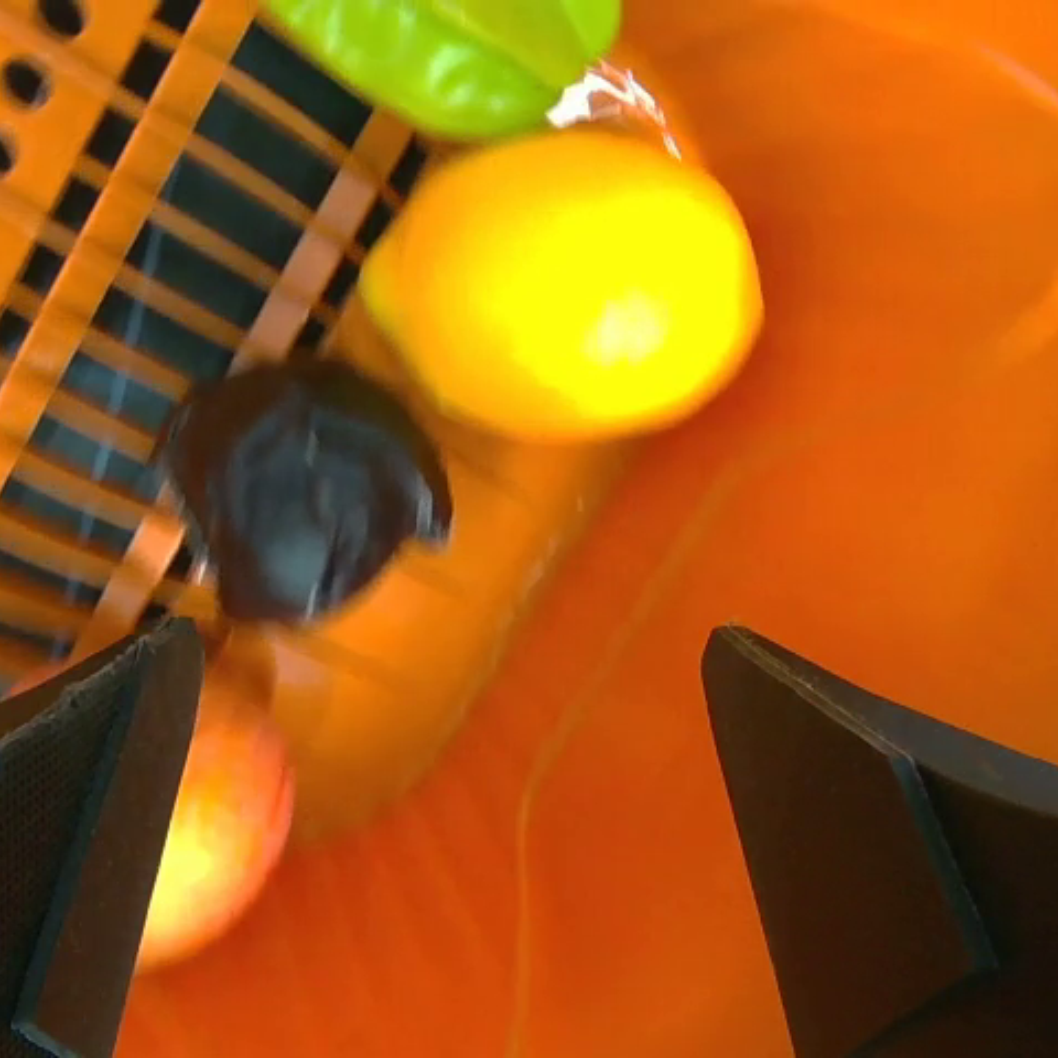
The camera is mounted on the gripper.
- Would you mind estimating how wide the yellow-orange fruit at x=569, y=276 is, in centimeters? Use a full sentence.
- Edge to edge, the yellow-orange fruit at x=569, y=276 spans 7.8cm.
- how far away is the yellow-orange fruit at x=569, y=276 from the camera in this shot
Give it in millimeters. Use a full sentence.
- From where the picture was taken, the yellow-orange fruit at x=569, y=276 is about 163mm away.
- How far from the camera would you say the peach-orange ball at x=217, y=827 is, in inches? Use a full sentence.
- The peach-orange ball at x=217, y=827 is at a depth of 7.1in.
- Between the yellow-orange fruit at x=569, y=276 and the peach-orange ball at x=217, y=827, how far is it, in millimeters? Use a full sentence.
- The peach-orange ball at x=217, y=827 and the yellow-orange fruit at x=569, y=276 sit about 132mm from each other.
